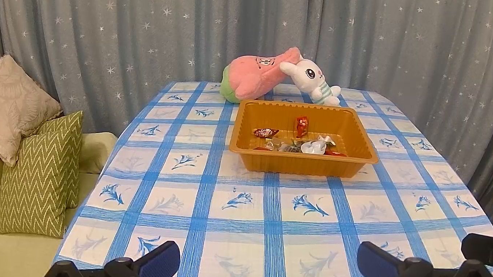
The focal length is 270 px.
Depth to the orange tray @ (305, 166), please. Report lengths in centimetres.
49.6

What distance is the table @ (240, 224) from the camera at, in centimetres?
41.6

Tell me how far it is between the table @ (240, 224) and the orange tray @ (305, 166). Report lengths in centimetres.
16.6

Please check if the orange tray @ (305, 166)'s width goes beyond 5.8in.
yes

